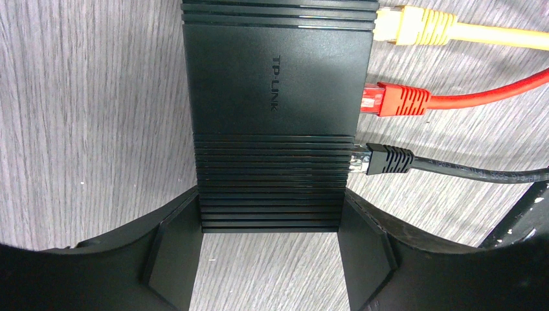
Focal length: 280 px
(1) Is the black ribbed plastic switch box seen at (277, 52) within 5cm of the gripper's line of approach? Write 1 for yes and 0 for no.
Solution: 0
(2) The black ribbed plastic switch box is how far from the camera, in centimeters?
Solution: Close to 10cm.
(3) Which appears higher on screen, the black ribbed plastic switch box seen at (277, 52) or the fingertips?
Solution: In the photo, the black ribbed plastic switch box seen at (277, 52) appears higher than the fingertips.
